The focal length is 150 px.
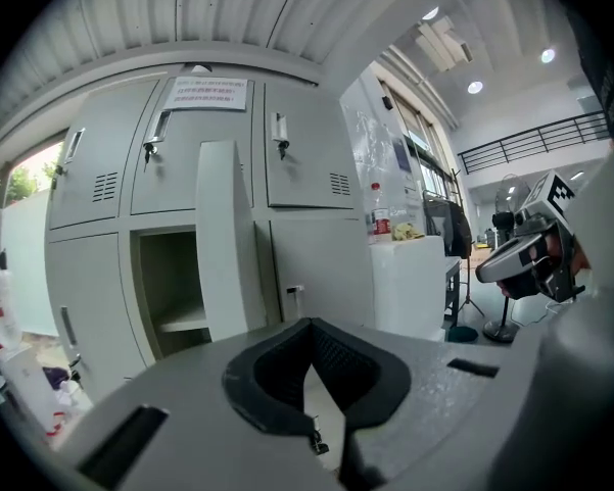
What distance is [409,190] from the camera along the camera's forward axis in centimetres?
140.9

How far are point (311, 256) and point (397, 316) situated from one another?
362 mm

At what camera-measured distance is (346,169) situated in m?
0.438

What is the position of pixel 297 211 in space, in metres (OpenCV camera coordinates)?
(-0.022, -0.080, 0.360)

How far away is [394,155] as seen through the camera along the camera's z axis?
72.1cm

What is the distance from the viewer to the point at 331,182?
40.5 cm

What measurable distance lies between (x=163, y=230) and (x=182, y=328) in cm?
21.8

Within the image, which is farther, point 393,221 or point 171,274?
point 393,221

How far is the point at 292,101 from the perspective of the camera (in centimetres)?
36.7

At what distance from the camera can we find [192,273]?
0.419 m

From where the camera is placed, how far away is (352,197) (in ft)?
1.445

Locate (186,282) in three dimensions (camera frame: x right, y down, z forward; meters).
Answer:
(-0.374, 0.115, 0.404)

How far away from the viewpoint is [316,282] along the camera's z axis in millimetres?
365

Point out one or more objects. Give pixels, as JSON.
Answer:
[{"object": "door", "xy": [225, 238]}]

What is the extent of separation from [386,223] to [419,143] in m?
3.535

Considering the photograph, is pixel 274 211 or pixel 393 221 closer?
pixel 274 211

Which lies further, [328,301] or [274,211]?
[328,301]

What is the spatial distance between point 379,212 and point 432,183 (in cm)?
338.1
